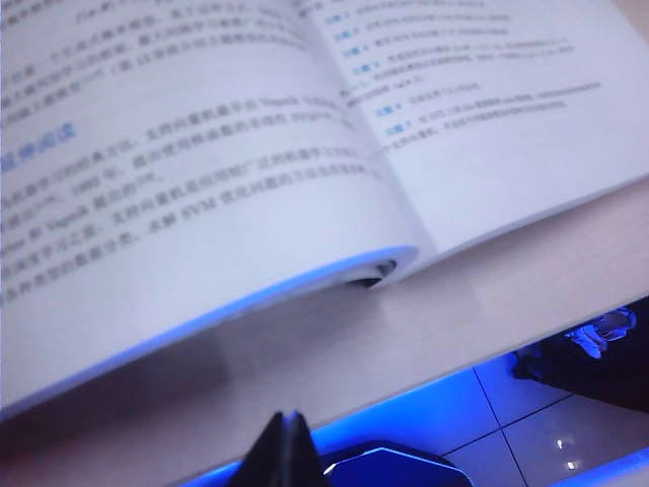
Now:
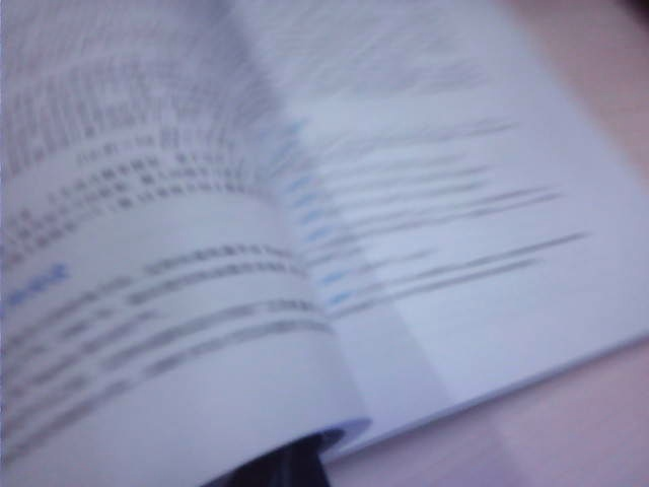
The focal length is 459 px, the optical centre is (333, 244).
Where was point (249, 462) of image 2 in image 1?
on the gripper
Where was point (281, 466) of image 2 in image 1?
on the gripper
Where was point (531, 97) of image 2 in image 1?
out of view
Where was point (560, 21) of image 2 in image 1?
out of view
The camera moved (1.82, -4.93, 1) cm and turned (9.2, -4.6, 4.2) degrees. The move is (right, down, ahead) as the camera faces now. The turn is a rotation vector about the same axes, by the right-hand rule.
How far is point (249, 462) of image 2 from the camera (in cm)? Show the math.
Same point in image 1: it moves with the camera, so can't triangulate
Estimated depth ≈ 8.1 cm
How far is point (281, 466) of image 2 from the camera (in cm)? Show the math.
Same point in image 1: it moves with the camera, so can't triangulate
Estimated depth ≈ 7.9 cm
